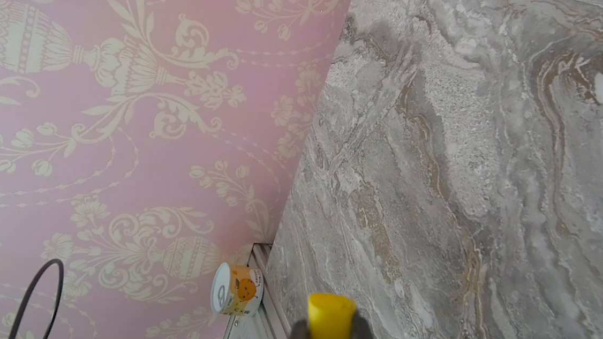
### Estimate how far from the lens the small can is.
(A) 111 cm (B) 30 cm (C) 213 cm (D) 58 cm
D

### What does the small can measure across?
(A) 24 cm (B) 9 cm (C) 39 cm (D) 14 cm
B

### What distance separates the yellow cap from the camera?
(A) 3 cm (B) 5 cm (C) 9 cm
C

